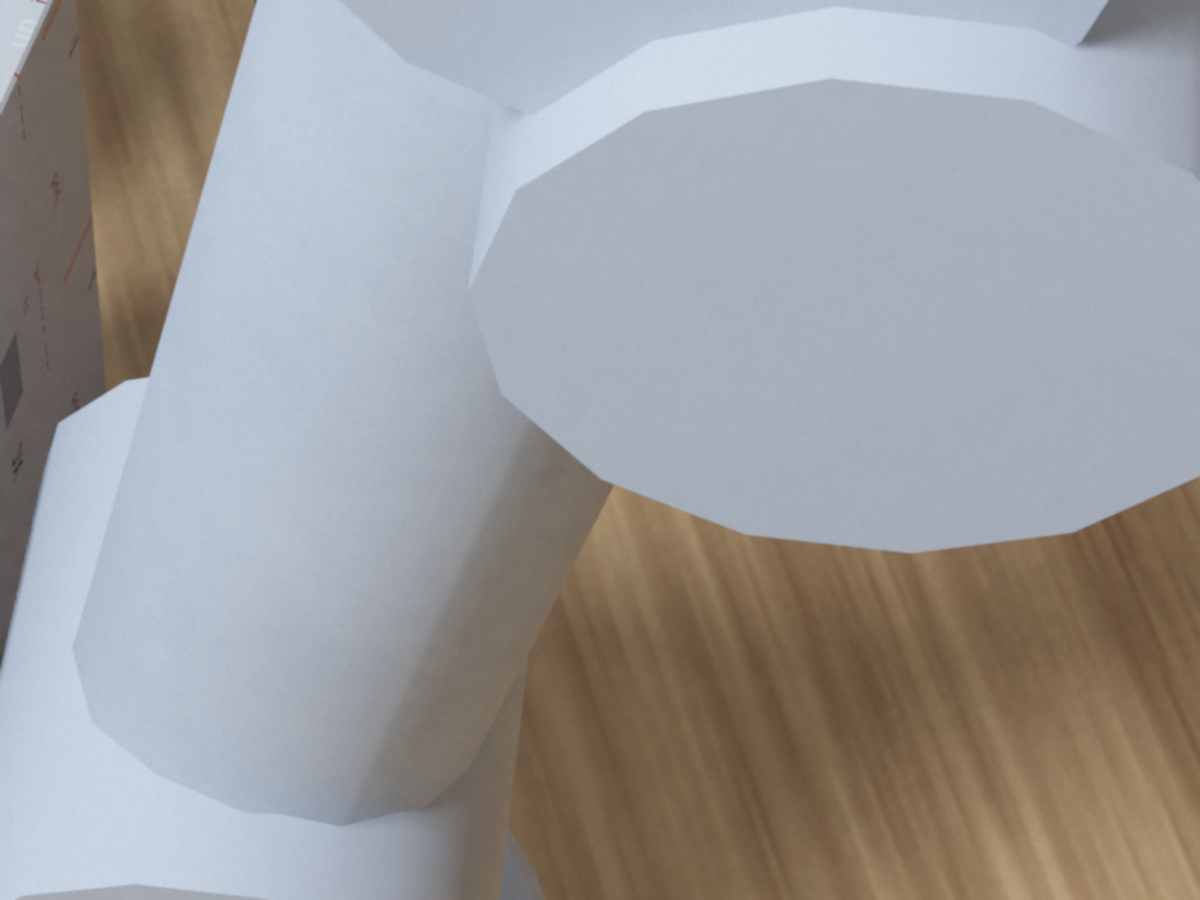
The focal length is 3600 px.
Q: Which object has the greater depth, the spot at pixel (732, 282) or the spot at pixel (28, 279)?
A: the spot at pixel (28, 279)
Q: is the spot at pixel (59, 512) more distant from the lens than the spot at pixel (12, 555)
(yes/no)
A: no
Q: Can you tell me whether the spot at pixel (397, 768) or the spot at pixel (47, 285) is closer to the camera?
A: the spot at pixel (397, 768)
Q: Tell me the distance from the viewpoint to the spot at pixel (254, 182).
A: 53.0 cm
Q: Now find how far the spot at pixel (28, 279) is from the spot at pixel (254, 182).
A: 26.0 cm
